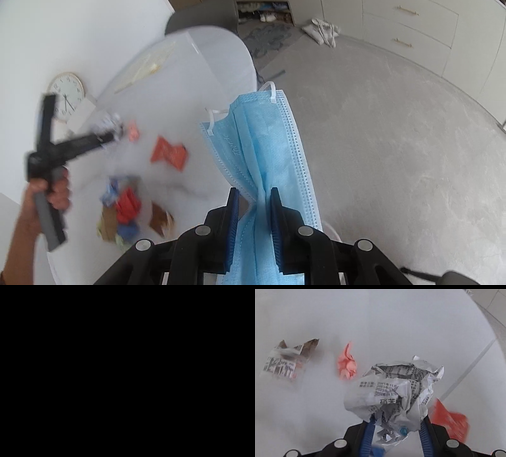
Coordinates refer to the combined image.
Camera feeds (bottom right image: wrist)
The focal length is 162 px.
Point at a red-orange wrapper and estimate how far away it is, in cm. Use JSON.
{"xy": [448, 418], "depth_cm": 20.7}
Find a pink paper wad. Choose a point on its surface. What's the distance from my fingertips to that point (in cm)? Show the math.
Where the fingertips would meet: pixel (395, 417), depth: about 13.1 cm
Pink paper wad: pixel (347, 365), depth: about 23.3 cm
Ahead = object depth - fingertip depth = 23.3 - 13.1 = 10.2 cm
Right of the fingertips: about -7.2 cm
Down from the fingertips: about -5.0 cm
Straight-line distance = sqrt(ahead^2 + right^2 + down^2) = sqrt(10.2^2 + (-7.2)^2 + (-5.0)^2) = 13.4 cm
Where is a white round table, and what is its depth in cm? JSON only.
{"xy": [398, 314], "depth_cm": 32.3}
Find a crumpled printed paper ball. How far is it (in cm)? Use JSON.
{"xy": [396, 393], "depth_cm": 9.1}
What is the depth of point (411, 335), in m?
0.300
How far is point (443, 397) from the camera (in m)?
0.250
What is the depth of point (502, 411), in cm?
24.8
